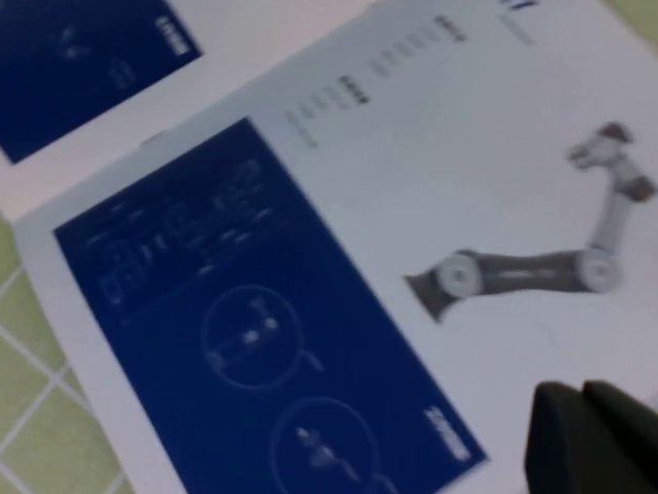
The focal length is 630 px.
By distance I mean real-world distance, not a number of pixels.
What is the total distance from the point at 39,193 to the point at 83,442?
116 mm

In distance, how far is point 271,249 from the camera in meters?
0.270

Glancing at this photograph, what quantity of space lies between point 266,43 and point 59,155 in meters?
0.113

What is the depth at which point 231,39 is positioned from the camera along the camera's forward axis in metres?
0.321

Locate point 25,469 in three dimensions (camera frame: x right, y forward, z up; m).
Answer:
(-0.120, 0.249, -0.088)

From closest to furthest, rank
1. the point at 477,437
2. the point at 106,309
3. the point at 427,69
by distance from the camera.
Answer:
the point at 477,437 → the point at 106,309 → the point at 427,69

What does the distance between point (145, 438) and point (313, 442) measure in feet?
0.217

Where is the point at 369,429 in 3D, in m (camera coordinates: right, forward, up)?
(0.015, 0.240, -0.070)

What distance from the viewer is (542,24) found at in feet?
1.016

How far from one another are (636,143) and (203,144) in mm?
193

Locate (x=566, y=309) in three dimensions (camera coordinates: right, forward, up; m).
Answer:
(0.095, 0.254, -0.025)

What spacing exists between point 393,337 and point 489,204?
7.2cm

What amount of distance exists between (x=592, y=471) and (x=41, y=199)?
10.64 inches

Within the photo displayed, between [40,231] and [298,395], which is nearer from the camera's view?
[298,395]

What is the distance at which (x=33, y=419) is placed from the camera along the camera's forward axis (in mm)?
256

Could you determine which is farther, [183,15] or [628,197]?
[183,15]

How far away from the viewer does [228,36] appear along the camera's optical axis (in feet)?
1.055

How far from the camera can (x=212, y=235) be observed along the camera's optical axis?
0.902 ft

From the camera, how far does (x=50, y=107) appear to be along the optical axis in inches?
12.12

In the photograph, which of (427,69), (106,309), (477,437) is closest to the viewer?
(477,437)

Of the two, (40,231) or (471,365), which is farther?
(40,231)

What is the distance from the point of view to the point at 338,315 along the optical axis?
0.844ft

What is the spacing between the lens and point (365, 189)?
0.913 ft
